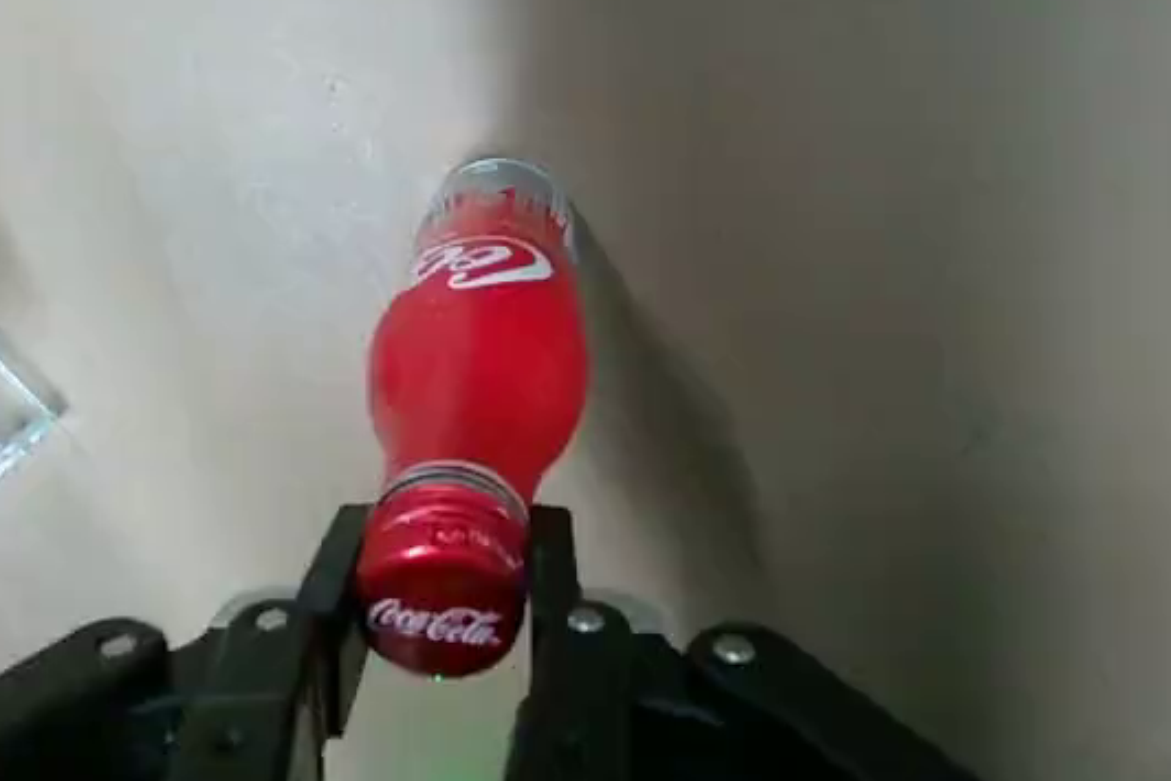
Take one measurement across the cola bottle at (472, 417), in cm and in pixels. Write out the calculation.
Actual span ≈ 4.2 cm
Endpoints: (370, 411), (577, 424)
Apparent span = sqrt((577 - 370)^2 + (424 - 411)^2) = 207 px
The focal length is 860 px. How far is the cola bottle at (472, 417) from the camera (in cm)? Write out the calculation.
Distance from the camera = focal length * actual span / apparent span = 860 * 4.2 / 207 = 17.4 cm
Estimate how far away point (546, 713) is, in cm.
8.5
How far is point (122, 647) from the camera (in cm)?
10.2
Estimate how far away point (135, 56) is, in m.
0.288
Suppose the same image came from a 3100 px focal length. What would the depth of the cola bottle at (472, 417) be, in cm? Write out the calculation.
Distance from the camera = focal length * actual span / apparent span = 3100 * 4.2 / 207 = 62.9 cm
